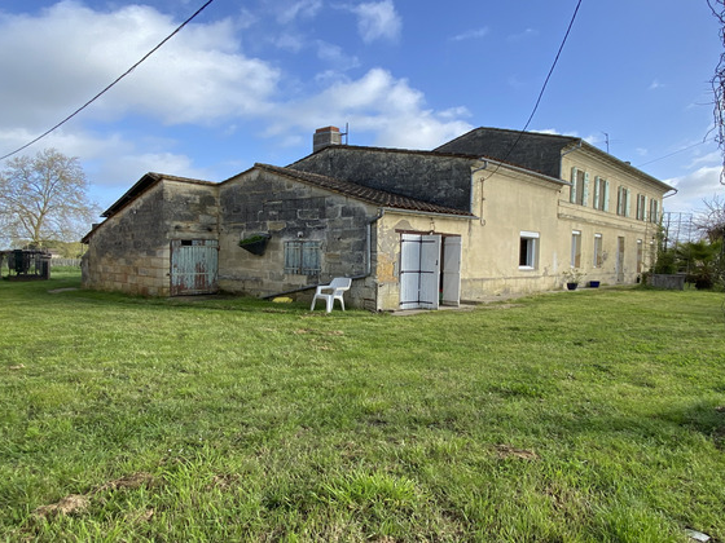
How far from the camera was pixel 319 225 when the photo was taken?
1133 centimetres

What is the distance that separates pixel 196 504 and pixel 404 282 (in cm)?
863

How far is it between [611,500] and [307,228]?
1004cm

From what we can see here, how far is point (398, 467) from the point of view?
2608 mm

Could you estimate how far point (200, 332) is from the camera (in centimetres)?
735

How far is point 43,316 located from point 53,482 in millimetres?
8005

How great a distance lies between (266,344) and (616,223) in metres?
19.5

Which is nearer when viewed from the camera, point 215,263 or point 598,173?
point 215,263

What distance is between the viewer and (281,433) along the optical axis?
313 cm

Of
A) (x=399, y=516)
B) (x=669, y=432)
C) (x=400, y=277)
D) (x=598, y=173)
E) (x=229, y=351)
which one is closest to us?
(x=399, y=516)

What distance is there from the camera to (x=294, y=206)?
1196 cm

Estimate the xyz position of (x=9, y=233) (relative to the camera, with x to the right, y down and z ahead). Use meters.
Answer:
(-21.61, -2.36, 30.66)

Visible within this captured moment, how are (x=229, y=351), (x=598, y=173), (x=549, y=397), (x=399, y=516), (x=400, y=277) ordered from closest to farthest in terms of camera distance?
(x=399, y=516), (x=549, y=397), (x=229, y=351), (x=400, y=277), (x=598, y=173)

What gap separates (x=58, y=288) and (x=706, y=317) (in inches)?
771

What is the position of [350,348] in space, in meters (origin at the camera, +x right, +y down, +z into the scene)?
(-0.15, 1.03, 6.24)

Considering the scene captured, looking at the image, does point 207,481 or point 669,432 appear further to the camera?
point 669,432

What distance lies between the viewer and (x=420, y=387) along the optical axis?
425 cm

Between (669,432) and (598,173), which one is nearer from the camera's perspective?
(669,432)

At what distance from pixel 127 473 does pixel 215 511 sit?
0.73 meters

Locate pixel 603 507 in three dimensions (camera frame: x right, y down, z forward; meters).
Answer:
(1.16, 1.13, 2.12)

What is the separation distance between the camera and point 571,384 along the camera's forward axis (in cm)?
423

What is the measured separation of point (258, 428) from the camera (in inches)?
129

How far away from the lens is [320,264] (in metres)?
11.4
